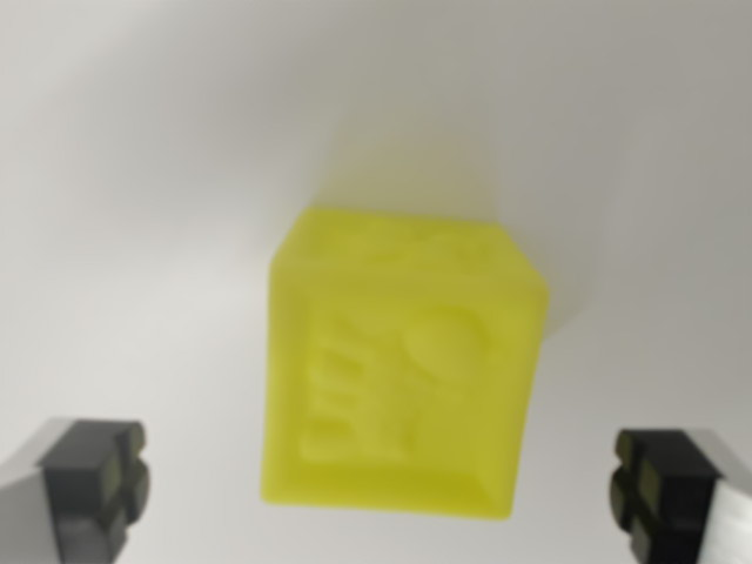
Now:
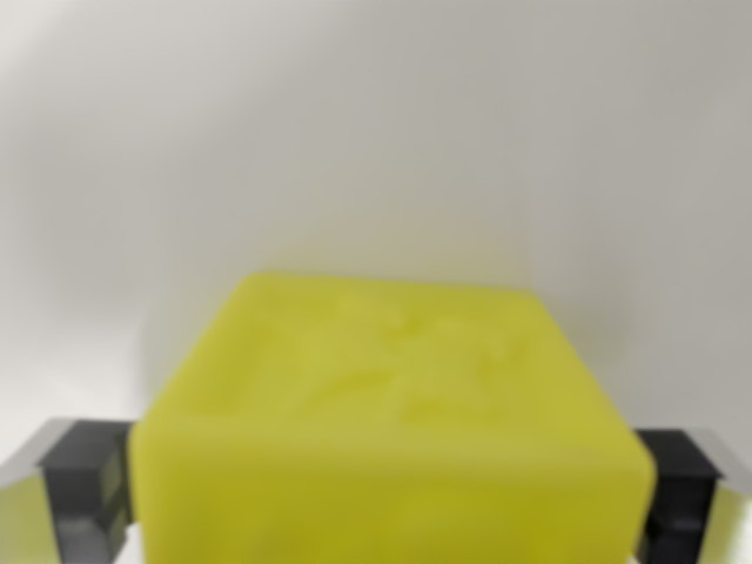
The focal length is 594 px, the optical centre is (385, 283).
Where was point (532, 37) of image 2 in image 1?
[496, 50]
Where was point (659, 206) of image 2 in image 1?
[581, 165]
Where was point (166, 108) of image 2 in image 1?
[256, 92]
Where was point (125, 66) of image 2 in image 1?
[231, 64]
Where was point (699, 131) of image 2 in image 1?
[606, 114]
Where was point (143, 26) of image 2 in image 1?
[245, 38]
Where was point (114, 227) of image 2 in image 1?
[216, 171]
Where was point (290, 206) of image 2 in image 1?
[334, 159]
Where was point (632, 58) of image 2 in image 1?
[561, 65]
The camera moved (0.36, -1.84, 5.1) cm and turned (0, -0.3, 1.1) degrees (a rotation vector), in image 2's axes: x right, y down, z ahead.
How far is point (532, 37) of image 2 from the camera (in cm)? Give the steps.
Match in image 1: (496, 50)
Lens distortion: small
Without the rotation = (496, 50) rotated by (0, 0.3, -1.1) degrees = (495, 48)
Parallax in x = 495 − 532 = -37 px
Pixels from centre = 495 − 385 = 110 px
Depth = (focal length × move right − pixels from centre × move ahead) / parallax = (594 × 0.36 − 110 × 5.1) / (-37) = (213.84 − 561) / (-37) = -347.16 / (-37) = 9.4 cm
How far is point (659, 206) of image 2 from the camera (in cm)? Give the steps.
Match in image 1: (581, 165)
Lens distortion: small
Without the rotation = (581, 165) rotated by (0, 0.3, -1.1) degrees = (582, 161)
Parallax in x = 582 − 659 = -77 px
Pixels from centre = 582 − 385 = 197 px
Depth = (focal length × move right − pixels from centre × move ahead) / parallax = (594 × 0.36 − 197 × 5.1) / (-77) = (213.84 − 1004.7) / (-77) = -790.86 / (-77) = 10.3 cm
